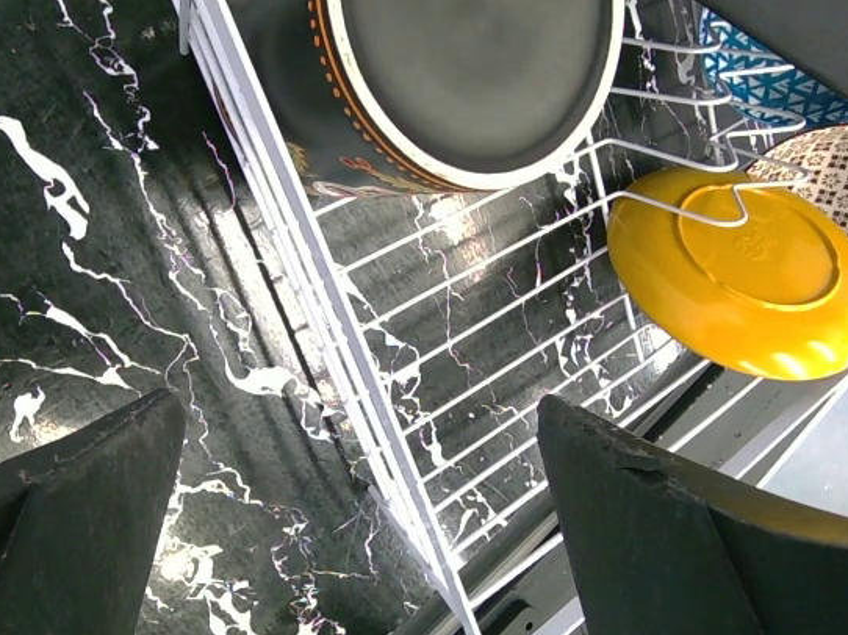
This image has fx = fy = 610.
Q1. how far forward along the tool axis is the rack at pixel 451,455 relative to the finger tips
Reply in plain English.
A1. 94 mm ahead.

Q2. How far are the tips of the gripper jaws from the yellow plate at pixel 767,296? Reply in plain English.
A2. Approximately 259 mm.

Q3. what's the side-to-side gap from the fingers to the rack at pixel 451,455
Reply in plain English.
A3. 48 mm to the right, more or less.

